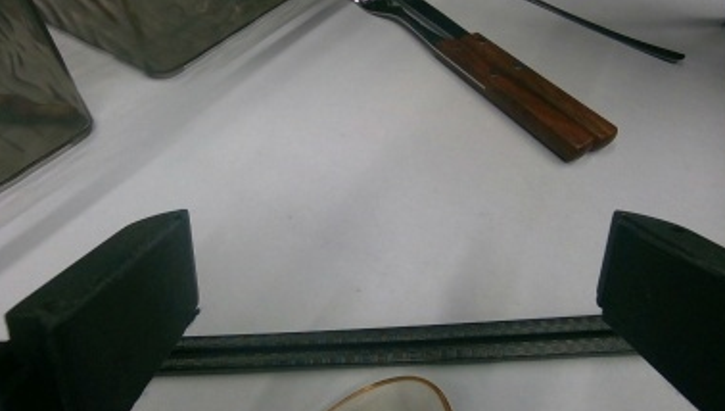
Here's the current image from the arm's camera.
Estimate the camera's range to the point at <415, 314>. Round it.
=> 14 cm
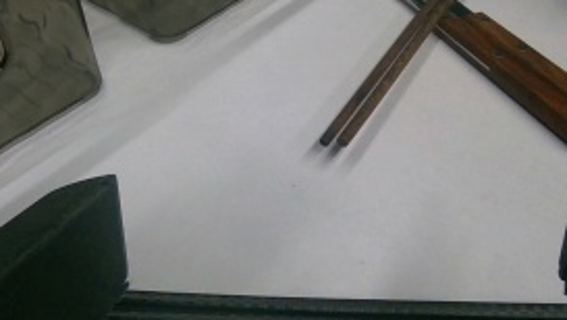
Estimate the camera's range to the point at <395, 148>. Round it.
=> 19 cm
